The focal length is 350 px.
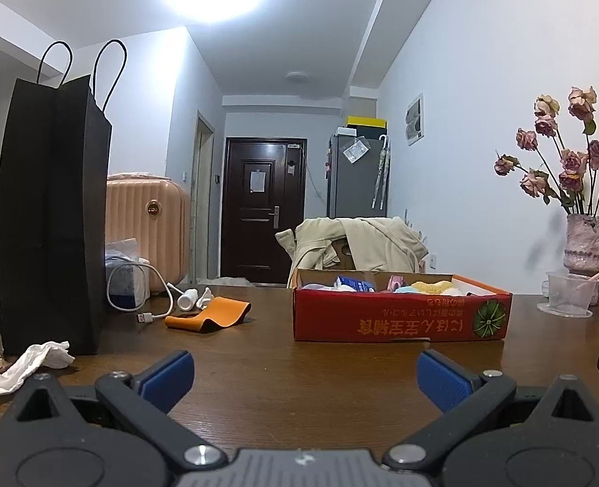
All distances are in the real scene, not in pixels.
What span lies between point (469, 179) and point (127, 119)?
2.755m

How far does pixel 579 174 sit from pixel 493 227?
758mm

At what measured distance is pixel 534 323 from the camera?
0.534 m

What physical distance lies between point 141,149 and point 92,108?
8.910 feet

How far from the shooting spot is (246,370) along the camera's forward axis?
13.84 inches

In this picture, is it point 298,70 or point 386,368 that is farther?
point 298,70

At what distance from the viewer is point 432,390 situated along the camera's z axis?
0.383 feet

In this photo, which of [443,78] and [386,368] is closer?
[386,368]

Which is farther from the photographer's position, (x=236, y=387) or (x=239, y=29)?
(x=239, y=29)

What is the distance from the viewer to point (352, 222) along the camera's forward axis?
1396 millimetres

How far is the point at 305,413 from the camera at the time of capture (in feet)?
0.879

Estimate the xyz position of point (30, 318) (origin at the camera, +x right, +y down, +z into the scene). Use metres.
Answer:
(-0.309, 0.079, 0.305)

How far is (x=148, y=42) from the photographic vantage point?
2.701 metres

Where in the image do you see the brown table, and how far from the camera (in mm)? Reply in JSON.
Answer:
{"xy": [308, 377], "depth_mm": 340}

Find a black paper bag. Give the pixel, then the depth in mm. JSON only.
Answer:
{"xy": [51, 217], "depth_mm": 319}

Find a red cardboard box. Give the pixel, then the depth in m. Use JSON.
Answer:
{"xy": [402, 316], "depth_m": 0.449}

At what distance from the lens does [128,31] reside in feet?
8.568

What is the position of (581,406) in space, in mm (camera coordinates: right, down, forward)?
(74, 41, 61)

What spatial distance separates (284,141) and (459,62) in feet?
11.521

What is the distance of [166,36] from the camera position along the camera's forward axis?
8.882 feet
